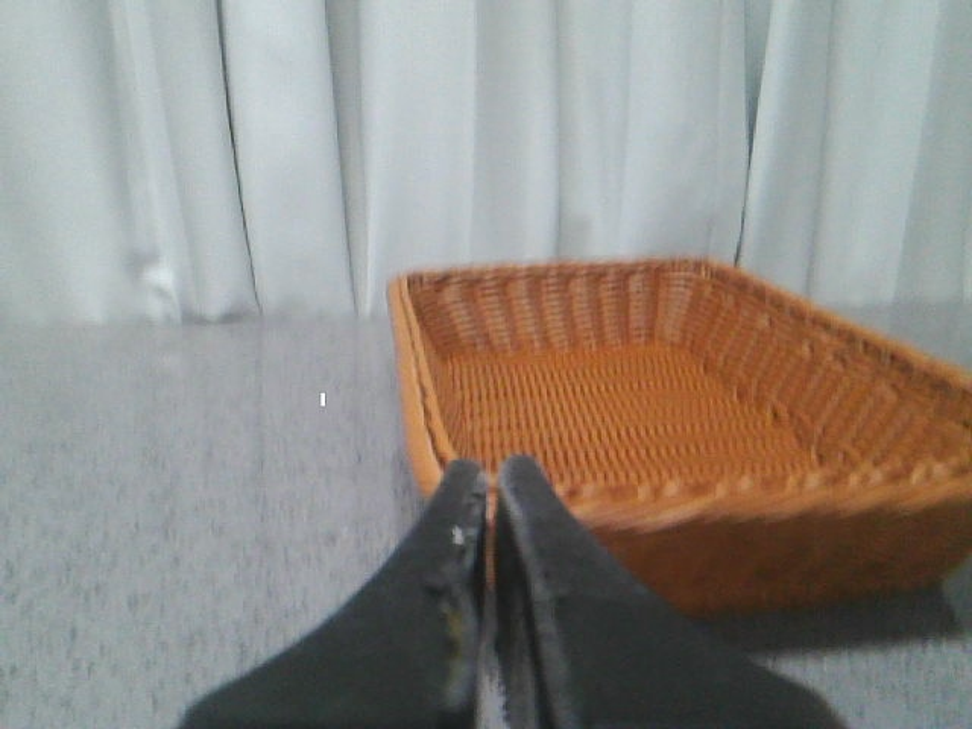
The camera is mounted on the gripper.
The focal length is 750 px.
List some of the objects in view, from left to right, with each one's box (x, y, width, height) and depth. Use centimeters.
white curtain: [0, 0, 972, 322], 59.6 cm
orange plastic basket: [389, 260, 583, 354], 38.6 cm

